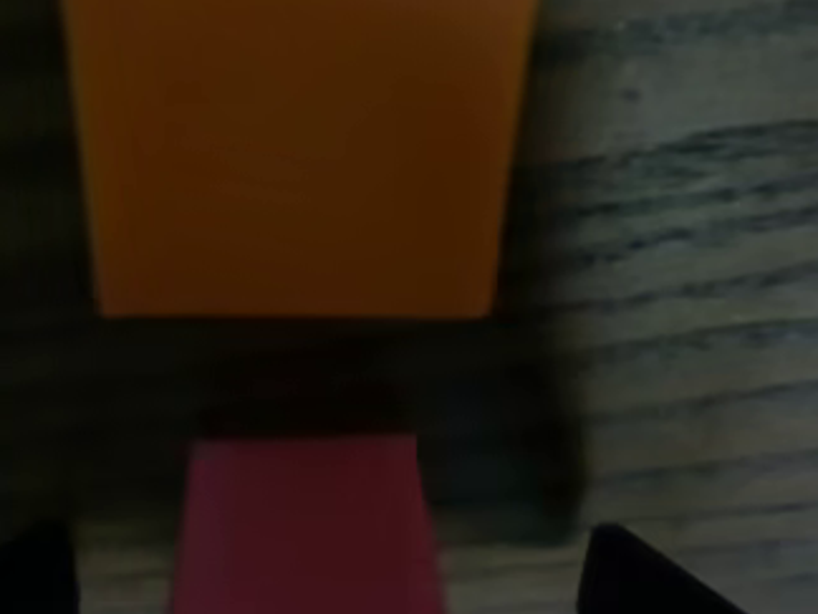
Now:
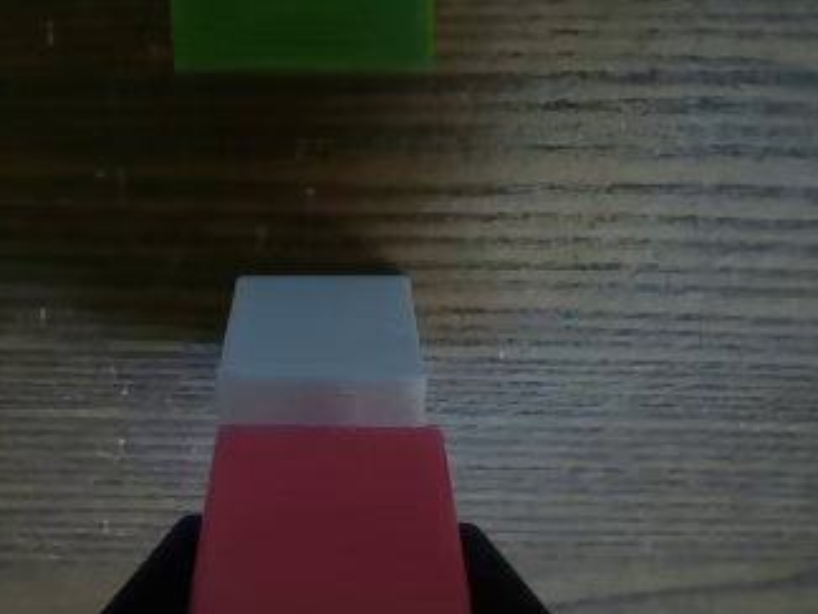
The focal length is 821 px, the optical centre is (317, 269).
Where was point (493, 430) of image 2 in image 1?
out of view
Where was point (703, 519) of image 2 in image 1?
out of view
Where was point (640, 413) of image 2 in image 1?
out of view
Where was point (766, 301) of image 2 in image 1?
out of view
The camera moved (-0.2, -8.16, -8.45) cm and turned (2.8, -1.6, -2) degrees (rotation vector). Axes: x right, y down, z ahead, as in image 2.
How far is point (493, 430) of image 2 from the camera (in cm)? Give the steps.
Match in image 1: out of view, so can't triangulate
Estimated depth ≈ 13.6 cm
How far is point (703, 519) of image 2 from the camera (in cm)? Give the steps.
Match in image 1: out of view, so can't triangulate
Estimated depth ≈ 14.5 cm
